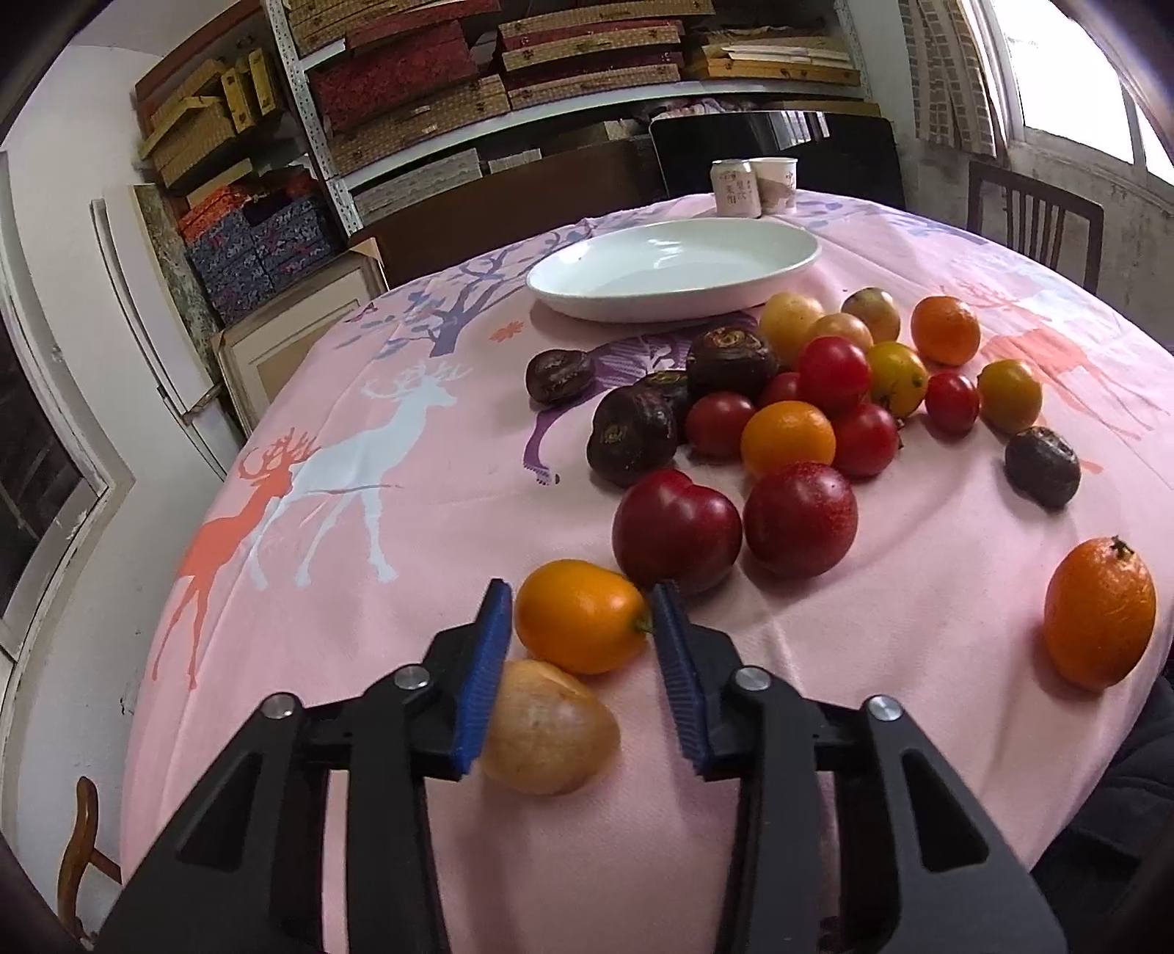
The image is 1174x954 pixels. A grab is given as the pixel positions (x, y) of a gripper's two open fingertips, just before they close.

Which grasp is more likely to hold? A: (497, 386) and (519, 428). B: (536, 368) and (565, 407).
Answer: B

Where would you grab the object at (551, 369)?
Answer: [[513, 397], [612, 365]]

